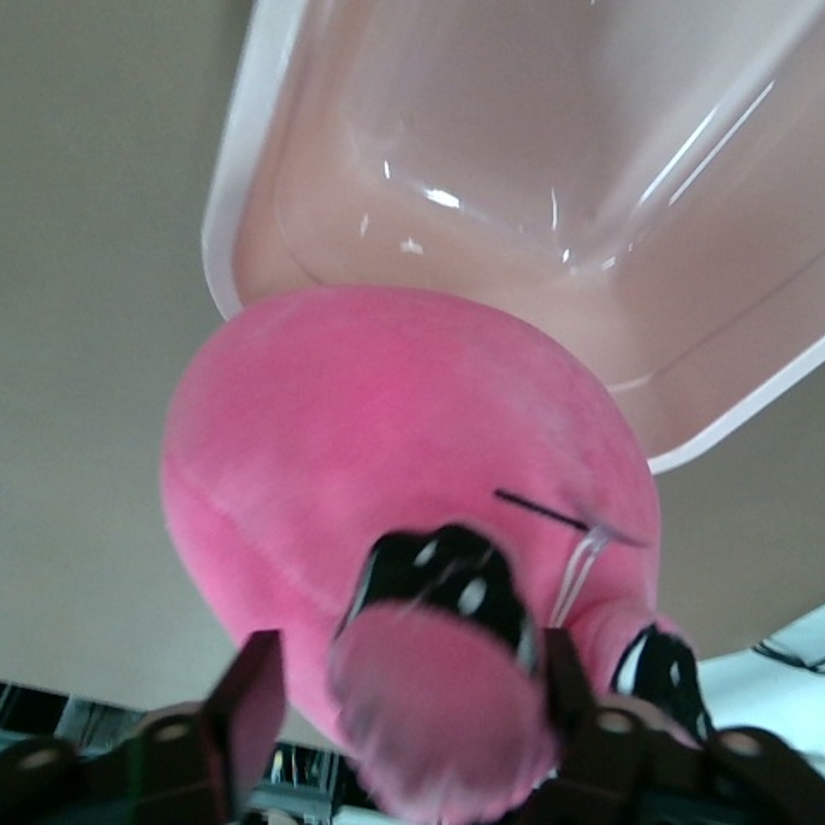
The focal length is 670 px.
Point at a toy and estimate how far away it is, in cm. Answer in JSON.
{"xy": [406, 485], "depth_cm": 18.6}
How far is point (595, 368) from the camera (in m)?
0.375
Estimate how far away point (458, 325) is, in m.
0.217
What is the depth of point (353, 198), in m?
0.374
